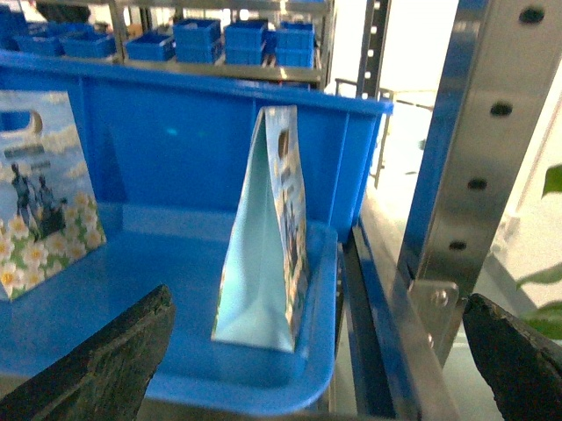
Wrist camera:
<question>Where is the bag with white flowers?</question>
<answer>The bag with white flowers is in the left side of the large blue bin.</answer>
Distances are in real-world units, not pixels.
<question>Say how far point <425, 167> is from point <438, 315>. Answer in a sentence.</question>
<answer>Point <425, 167> and point <438, 315> are 5 in apart.</answer>
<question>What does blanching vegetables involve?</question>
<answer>Brief boiling, then ice water</answer>
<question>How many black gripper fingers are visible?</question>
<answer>Two</answer>
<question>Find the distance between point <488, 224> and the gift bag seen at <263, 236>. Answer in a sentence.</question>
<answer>The Euclidean distance from point <488, 224> to the gift bag seen at <263, 236> measures 7 in.</answer>
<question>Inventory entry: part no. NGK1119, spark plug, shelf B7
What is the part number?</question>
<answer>NGK1119</answer>
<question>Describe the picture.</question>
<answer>Between two dark gripper fingers, a large blue bin holds a flowered bag and a light-blue and brown bag-like item, with a grey metal post to the right and smaller blue containers behind.</answer>
